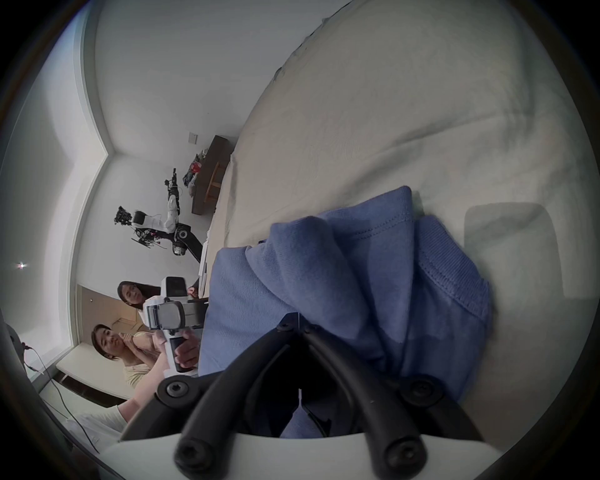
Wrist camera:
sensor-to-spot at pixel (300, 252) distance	9 cm
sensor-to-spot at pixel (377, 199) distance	9 cm
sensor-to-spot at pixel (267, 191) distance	26 cm
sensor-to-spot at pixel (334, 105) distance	16 cm
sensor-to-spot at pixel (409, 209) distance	7 cm
